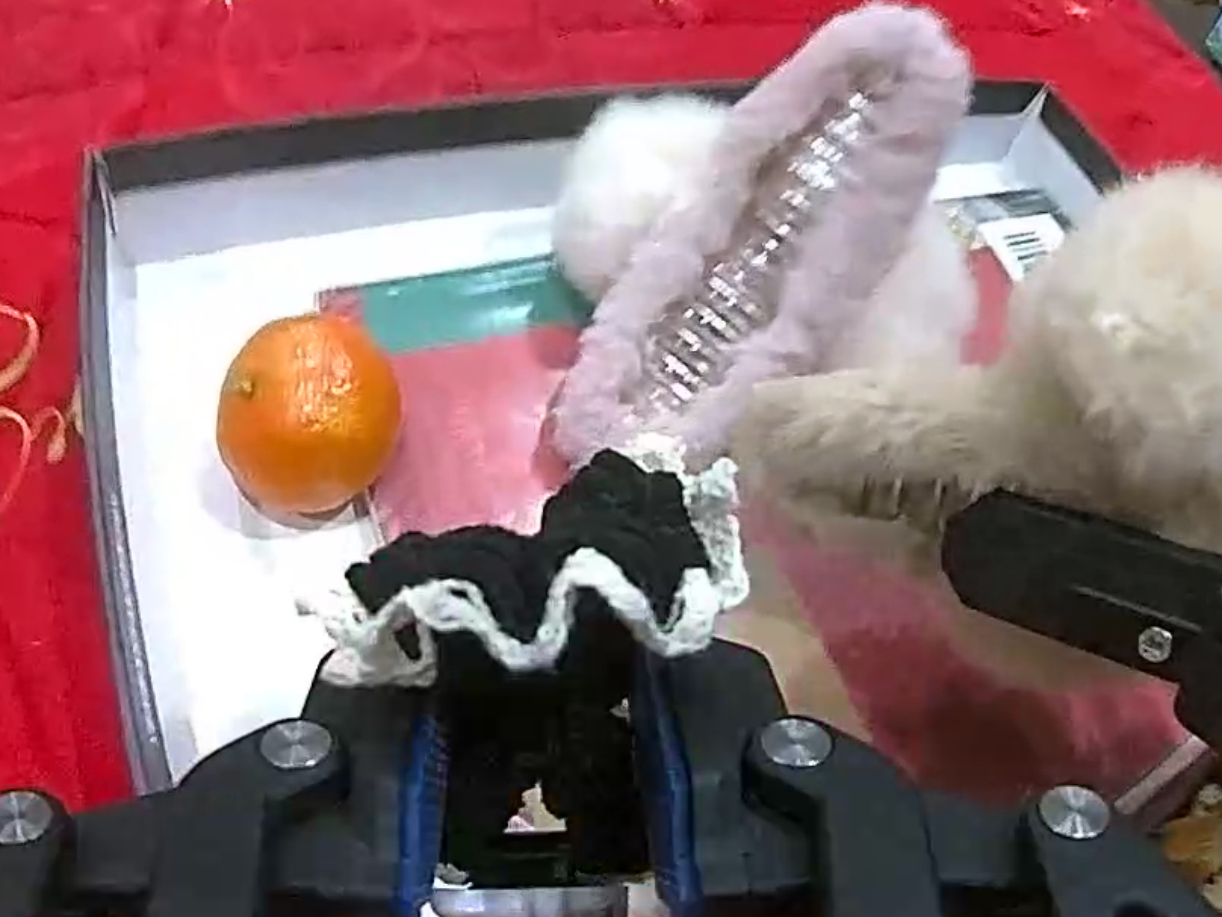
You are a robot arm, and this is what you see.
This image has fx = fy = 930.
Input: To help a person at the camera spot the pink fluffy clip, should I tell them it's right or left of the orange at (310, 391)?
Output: right
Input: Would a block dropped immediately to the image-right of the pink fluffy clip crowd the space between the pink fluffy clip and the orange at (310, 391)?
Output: no
